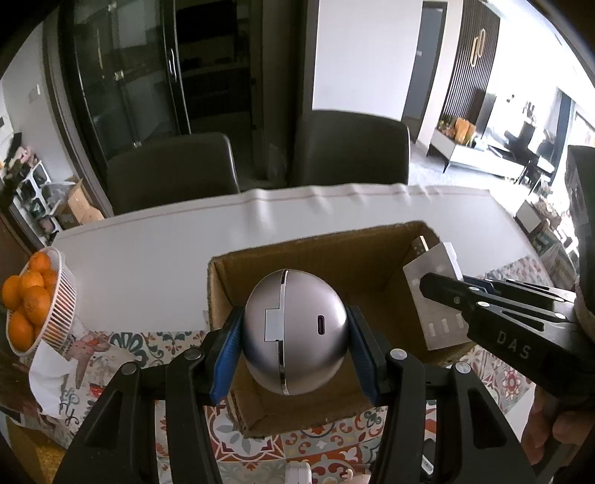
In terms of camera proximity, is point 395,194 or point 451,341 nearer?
point 451,341

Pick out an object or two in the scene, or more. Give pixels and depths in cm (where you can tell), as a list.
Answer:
- white table (149, 253): 38.2 cm
- open cardboard box (316, 250): 22.2 cm
- white adapter (441, 327): 14.3 cm
- printed cloth (74, 365)

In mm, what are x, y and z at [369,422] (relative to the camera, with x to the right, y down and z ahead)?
(98, 221, 228)

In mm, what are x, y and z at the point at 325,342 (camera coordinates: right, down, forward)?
(13, 39, 94)

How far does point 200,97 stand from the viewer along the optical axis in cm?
223.6

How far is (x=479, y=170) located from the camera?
2.022 meters

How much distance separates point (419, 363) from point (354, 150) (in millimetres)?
676

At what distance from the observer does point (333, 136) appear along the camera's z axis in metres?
0.604

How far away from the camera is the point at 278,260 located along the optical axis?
219 millimetres

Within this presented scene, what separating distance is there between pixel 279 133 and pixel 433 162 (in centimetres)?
194.9

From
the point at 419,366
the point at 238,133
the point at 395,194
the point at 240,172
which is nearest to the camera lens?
the point at 419,366

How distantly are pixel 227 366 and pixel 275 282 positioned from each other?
0.154ft

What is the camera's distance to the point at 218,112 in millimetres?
2468

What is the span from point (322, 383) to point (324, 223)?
36.7 centimetres

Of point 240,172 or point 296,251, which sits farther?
point 240,172

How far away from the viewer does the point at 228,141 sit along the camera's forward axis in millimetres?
461

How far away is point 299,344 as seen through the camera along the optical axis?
0.301 feet

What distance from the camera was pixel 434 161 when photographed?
219.5cm
